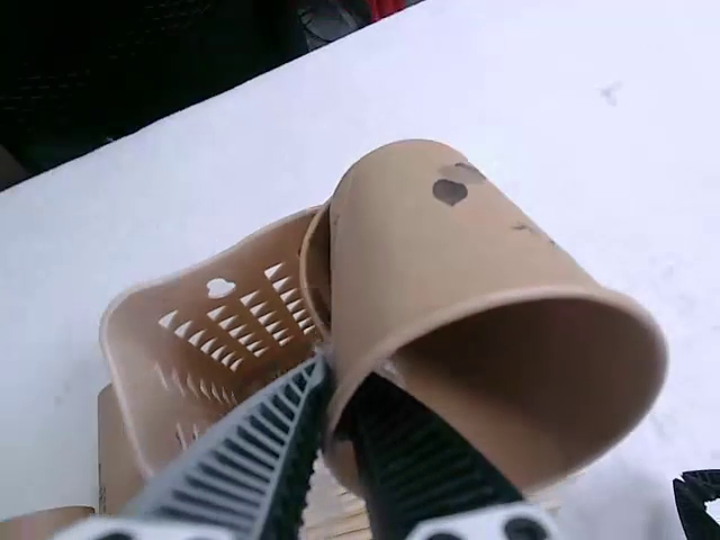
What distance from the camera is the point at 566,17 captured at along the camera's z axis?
42.2 centimetres

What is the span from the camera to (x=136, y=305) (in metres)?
0.202

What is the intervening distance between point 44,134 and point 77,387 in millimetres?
477

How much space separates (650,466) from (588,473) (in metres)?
0.036

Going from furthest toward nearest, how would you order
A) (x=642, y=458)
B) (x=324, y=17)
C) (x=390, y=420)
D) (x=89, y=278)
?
(x=324, y=17)
(x=89, y=278)
(x=642, y=458)
(x=390, y=420)

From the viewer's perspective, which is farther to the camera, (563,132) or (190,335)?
(563,132)

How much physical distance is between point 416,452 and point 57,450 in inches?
12.18

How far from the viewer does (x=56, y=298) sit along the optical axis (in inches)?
14.09

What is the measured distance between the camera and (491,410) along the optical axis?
0.158 metres

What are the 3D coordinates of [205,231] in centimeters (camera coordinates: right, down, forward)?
(-11.3, -2.8, 37.1)

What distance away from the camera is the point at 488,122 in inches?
15.37

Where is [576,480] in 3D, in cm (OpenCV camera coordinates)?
(12.5, 12.3, 29.7)

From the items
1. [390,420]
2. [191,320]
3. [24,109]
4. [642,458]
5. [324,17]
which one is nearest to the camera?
[390,420]

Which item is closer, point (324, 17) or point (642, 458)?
point (642, 458)

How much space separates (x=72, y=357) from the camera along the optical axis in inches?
13.43

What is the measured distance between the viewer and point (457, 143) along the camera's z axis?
1.264ft

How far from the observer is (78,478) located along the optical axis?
31.3cm

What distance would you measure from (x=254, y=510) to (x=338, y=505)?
9.21 inches

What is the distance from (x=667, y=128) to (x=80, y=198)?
17.46 inches

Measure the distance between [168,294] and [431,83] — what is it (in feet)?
0.940

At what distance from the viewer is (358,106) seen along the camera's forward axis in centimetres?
40.4

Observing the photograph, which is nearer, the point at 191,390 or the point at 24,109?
the point at 191,390

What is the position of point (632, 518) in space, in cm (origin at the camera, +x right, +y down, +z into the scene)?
(15.4, 14.1, 28.8)
